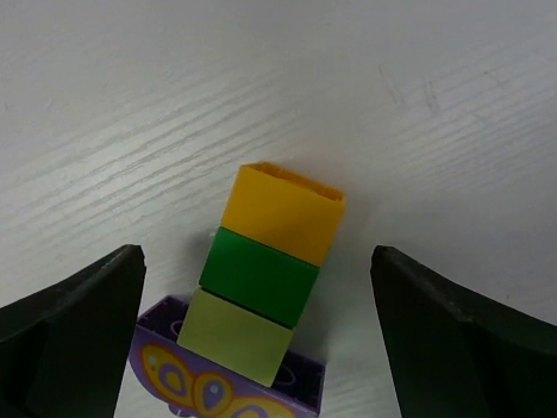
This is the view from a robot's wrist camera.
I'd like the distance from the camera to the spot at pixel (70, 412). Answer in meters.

0.10 m

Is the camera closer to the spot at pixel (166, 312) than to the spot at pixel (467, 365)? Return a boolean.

False

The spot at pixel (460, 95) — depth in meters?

0.15 m

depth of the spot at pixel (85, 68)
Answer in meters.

0.17 m

